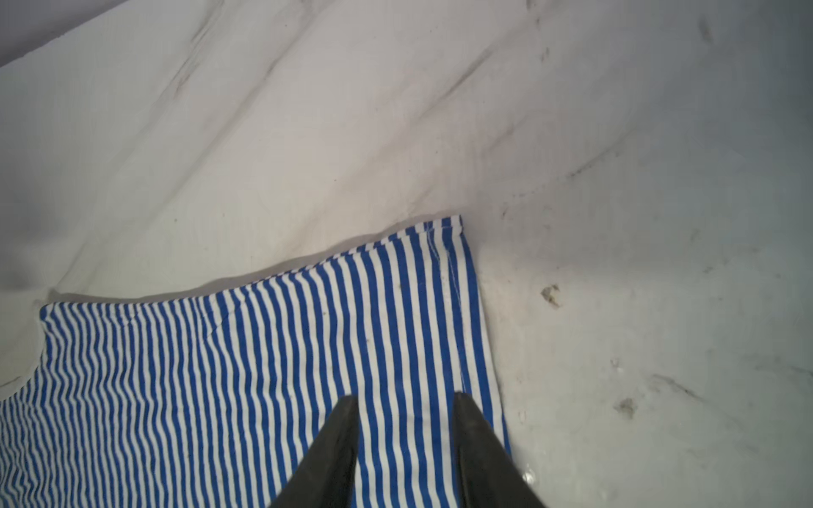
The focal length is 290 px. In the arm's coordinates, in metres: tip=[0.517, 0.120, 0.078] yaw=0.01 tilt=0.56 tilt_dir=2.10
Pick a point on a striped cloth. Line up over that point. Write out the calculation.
Striped cloth: at (173, 404)
Where the gripper would land: (432, 349)
Offset right in the image ≈ -0.188 m
Offset up in the image ≈ -0.053 m
Image right, in the arm's axes = (cos(yaw), sin(yaw)) = (cos(0.01), sin(0.01)) = (1.000, 0.010)
Image up, in the arm's axes = (-sin(yaw), cos(yaw)) = (-0.010, 1.000)
Move = offset right × image right + offset up × image up = -0.188 × (1.000, 0.010) + (-0.053) × (-0.010, 1.000) = (-0.187, -0.055) m
New position = tip + move = (0.517, 0.120) + (-0.187, -0.055) = (0.330, 0.065) m
Distance to move = √((-0.187)² + (-0.055)²) = 0.195 m
Lined up already (within 0.02 m)? 0.195 ≥ 0.02, so no
